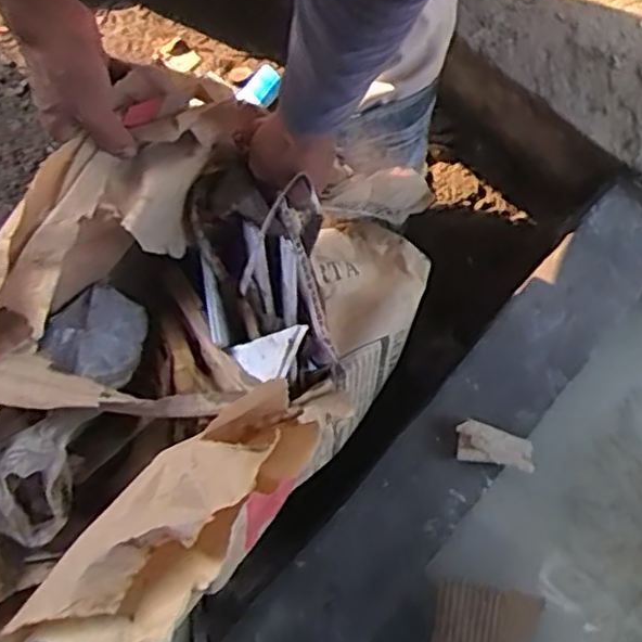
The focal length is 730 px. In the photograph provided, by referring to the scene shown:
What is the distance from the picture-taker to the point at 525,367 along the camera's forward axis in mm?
832

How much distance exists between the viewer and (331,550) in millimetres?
805

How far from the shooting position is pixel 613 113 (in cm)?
86.0

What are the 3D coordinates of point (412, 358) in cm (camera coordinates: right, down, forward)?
(13.5, 5.3, 107.5)

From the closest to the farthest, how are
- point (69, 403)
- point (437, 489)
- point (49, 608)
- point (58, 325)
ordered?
point (49, 608), point (69, 403), point (58, 325), point (437, 489)

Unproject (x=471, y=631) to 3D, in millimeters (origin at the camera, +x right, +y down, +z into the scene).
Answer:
(170, 346, 848)

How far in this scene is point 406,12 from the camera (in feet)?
1.399

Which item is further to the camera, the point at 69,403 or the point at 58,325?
the point at 58,325

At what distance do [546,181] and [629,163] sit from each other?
0.651 feet

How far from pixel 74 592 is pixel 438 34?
0.573 metres

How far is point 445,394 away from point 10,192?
0.748 m

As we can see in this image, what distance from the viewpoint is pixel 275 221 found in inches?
26.02

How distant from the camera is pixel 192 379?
69.1cm

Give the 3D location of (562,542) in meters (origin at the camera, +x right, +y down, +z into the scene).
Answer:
(0.291, 0.265, 0.895)

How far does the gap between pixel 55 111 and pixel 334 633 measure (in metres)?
0.576

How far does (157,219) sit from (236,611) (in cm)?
62.2

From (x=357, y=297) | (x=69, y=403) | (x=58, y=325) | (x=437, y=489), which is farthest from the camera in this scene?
(x=357, y=297)

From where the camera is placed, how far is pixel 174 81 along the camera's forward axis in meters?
0.635

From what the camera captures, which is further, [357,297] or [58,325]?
[357,297]

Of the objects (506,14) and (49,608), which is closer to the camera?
(49,608)

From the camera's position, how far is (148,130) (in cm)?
62.6

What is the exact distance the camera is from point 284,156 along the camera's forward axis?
610 mm

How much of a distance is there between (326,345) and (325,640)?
0.322 m
